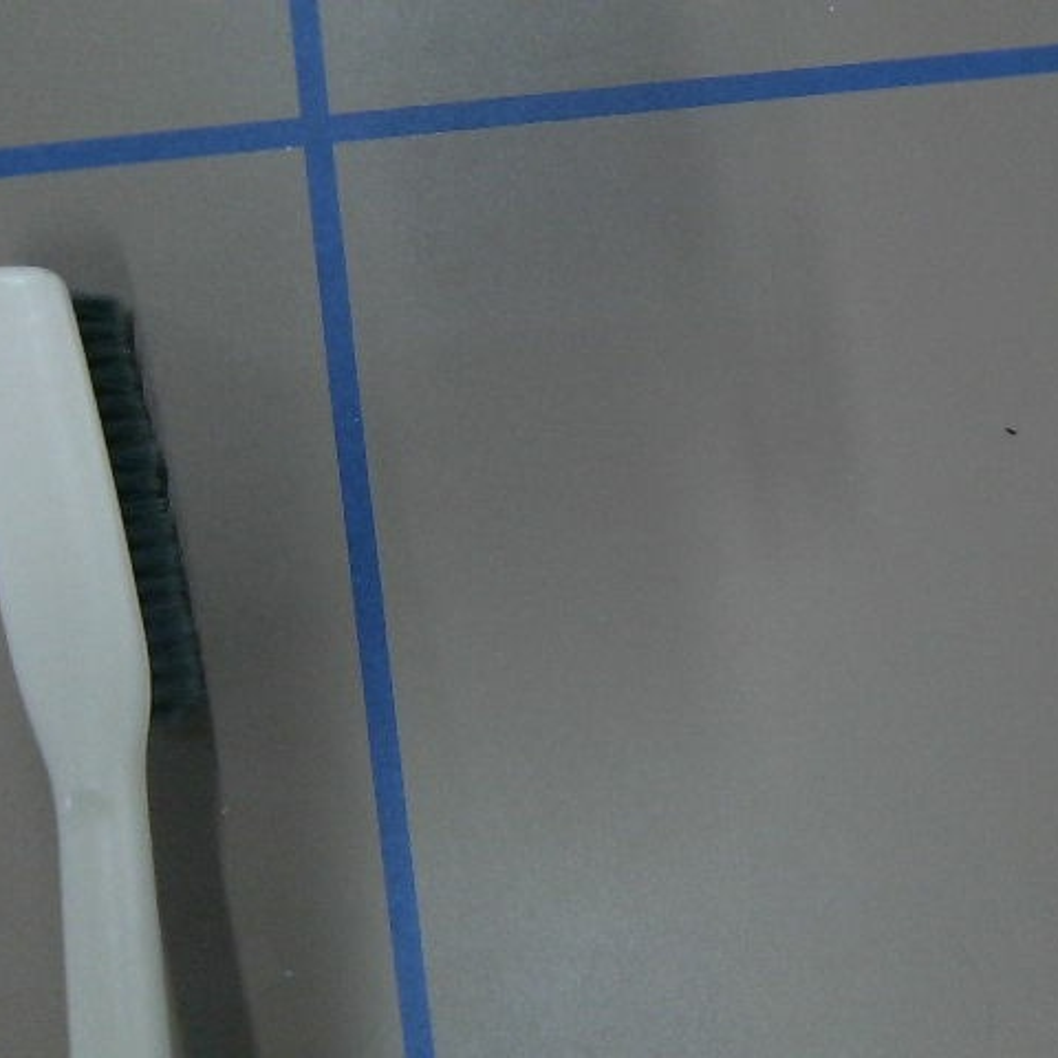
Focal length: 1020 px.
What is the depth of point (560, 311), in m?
0.360
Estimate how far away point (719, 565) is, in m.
0.360
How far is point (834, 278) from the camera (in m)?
0.365
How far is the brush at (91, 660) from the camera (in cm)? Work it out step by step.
Real size ≈ 5.8 cm
Edge pixels: (16, 674), (194, 642)
Apparent size = √((194 − 16)² + (674 − 642)²) = 181 px
Distance = focal length × real size ÷ apparent size = 1020 × 5.8 ÷ 181 = 32.7 cm
